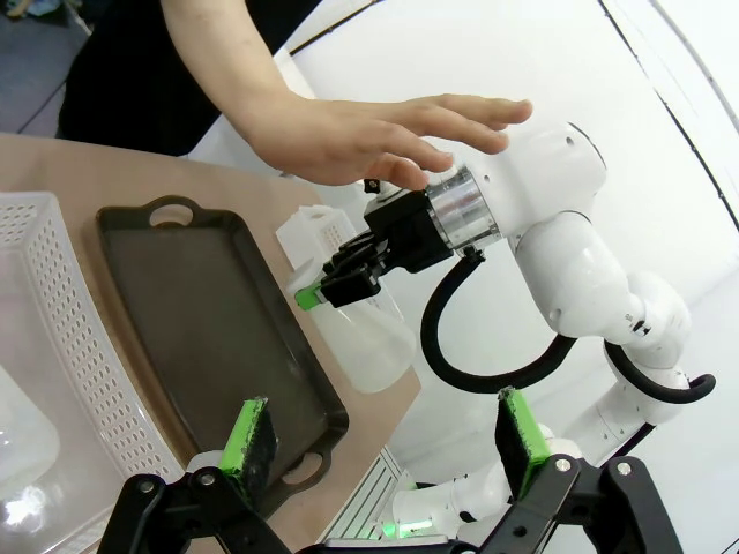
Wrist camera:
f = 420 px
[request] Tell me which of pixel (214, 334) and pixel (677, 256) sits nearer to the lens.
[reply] Pixel (214, 334).
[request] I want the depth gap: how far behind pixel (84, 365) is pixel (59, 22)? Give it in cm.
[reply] Approximately 116 cm.
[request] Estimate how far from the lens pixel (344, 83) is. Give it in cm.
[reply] Approximately 157 cm.
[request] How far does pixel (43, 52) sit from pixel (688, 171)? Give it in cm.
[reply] Approximately 284 cm.
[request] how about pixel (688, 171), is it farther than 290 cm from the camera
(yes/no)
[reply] No.
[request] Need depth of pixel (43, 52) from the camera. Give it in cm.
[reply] Approximately 131 cm.
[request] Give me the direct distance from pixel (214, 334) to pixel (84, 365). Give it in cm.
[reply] Approximately 21 cm.
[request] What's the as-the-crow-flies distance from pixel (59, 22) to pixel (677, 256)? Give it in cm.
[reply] Approximately 312 cm.
